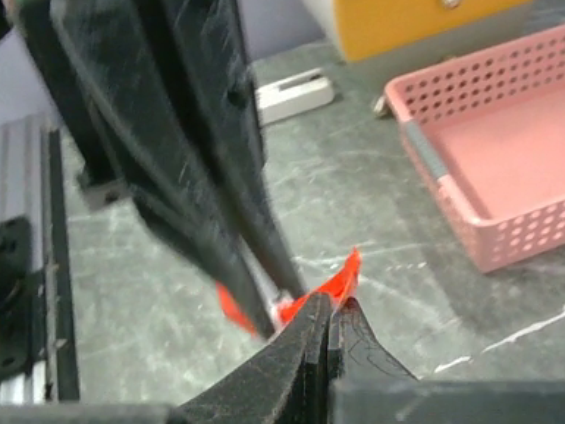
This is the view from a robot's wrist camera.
- Where along the depth axis is the spot at 8,85, counting from the camera in inches? Answer in JSON.
- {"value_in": 30.6}
- From the camera, how far is the spot at 288,213 in inches? Answer in JSON.
- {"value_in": 23.6}
- Please report the distance between the lens and the spot at 370,203. Use inches. Answer in JSON.
- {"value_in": 23.0}
